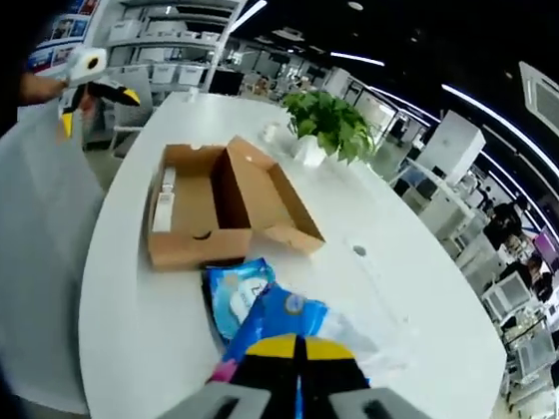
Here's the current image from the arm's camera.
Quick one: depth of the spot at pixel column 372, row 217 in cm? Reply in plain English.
Looking through the camera, the spot at pixel column 372, row 217 is about 67.5 centimeters away.

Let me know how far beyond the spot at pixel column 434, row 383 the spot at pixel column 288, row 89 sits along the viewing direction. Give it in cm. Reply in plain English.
With the spot at pixel column 434, row 383 set to zero depth, the spot at pixel column 288, row 89 sits at 534.5 centimeters.

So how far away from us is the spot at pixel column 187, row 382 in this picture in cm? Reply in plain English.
The distance between the lens and the spot at pixel column 187, row 382 is 17.5 centimeters.

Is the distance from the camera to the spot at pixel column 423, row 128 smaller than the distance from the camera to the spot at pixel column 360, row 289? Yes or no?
no

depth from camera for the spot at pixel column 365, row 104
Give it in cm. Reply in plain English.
Looking through the camera, the spot at pixel column 365, row 104 is about 563.0 centimeters away.

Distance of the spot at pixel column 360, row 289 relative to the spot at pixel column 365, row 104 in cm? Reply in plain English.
The distance of the spot at pixel column 365, row 104 from the spot at pixel column 360, row 289 is about 678.1 centimeters.

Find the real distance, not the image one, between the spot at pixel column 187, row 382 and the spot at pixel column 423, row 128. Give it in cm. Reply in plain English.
The direct distance between the spot at pixel column 187, row 382 and the spot at pixel column 423, row 128 works out to 669.4 centimeters.

